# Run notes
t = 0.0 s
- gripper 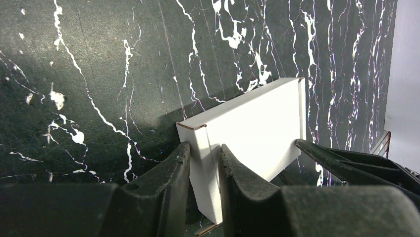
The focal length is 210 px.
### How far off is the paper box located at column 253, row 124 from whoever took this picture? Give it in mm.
The camera is 168 millimetres from the paper box located at column 253, row 124.

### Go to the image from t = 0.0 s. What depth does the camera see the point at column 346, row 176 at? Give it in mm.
Depth: 165 millimetres.

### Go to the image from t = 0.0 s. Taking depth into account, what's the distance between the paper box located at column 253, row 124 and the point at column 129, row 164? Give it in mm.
It comes to 94 millimetres.

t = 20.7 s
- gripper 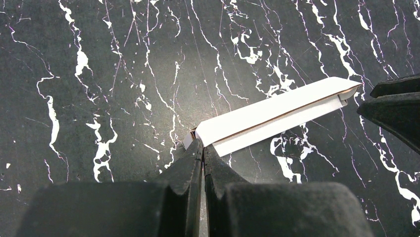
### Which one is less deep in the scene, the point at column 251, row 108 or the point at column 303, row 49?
The closer one is the point at column 251, row 108.

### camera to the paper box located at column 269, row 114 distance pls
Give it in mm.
Estimated at 151 millimetres.

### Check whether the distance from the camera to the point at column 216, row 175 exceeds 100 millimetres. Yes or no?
No.

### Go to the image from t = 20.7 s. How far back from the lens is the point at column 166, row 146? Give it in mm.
Approximately 223 millimetres.

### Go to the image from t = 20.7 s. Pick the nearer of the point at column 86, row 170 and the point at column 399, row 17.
Looks like the point at column 86, row 170.

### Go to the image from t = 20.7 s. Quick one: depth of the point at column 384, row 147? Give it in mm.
Close to 268 millimetres.

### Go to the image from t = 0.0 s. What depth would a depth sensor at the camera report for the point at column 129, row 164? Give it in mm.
Looks like 135 millimetres.

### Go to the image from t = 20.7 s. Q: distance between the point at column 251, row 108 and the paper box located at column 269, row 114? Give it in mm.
approx 14 millimetres

